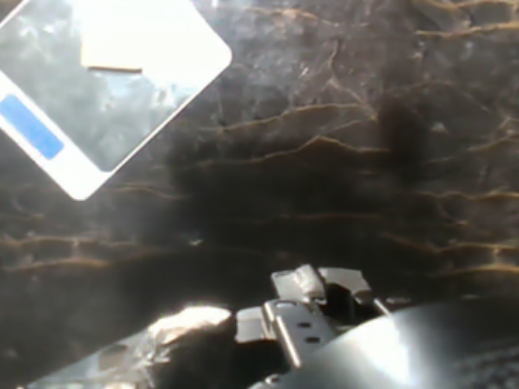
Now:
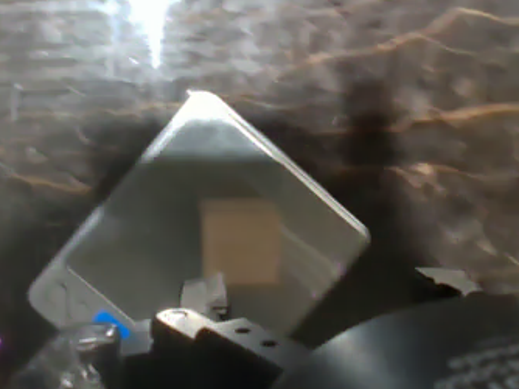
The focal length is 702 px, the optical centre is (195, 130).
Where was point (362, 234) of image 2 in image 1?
[230, 60]
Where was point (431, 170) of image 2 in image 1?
[292, 13]
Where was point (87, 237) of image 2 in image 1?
[3, 31]
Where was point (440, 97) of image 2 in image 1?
out of view
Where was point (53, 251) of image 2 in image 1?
out of view
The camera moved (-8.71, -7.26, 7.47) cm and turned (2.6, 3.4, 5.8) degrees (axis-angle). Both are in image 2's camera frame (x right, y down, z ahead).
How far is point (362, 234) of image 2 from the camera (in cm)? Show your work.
Match in image 1: (230, 60)
Lens distortion: small
Without the rotation = (230, 60) rotated by (-2.6, -3.4, -5.8) degrees = (183, 91)
Shift in x = 183 - 362 = -179 px
Pixels from centre = 183 - 195 = -12 px
Depth = (focal length × move right - pixels from centre × move ahead) / shift = (702 × (-8.71) - (-12) × 7.47) / (-179) = (-6114.42 - (-89.64)) / (-179) = -6024.78 / (-179) = 33.7 cm
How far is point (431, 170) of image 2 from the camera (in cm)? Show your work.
Match in image 1: (292, 13)
Lens distortion: small
Without the rotation = (292, 13) rotated by (-2.6, -3.4, -5.8) degrees = (239, 39)
Shift in x = 239 - 431 = -192 px
Pixels from centre = 239 - 195 = 44 px
Depth = (focal length × move right - pixels from centre × move ahead) / shift = (702 × (-8.71) - 44 × 7.47) / (-192) = (-6114.42 - 328.68) / (-192) = -6443.1 / (-192) = 33.6 cm
